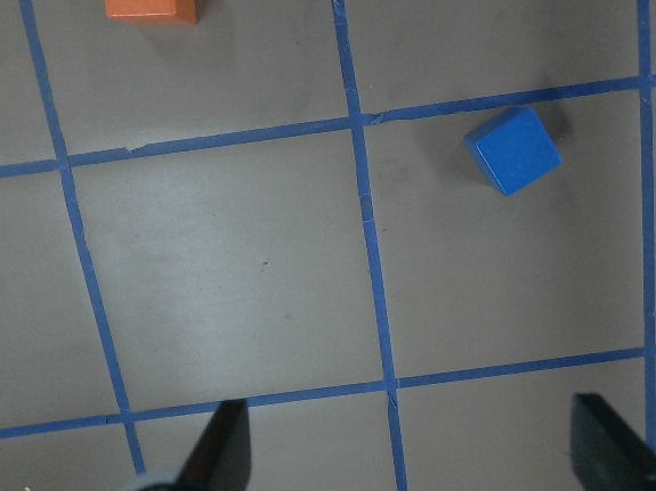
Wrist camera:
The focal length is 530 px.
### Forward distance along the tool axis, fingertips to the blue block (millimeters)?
242 mm

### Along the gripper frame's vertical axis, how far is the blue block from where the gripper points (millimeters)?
Up 82 mm

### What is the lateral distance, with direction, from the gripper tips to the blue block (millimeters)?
Right 95 mm

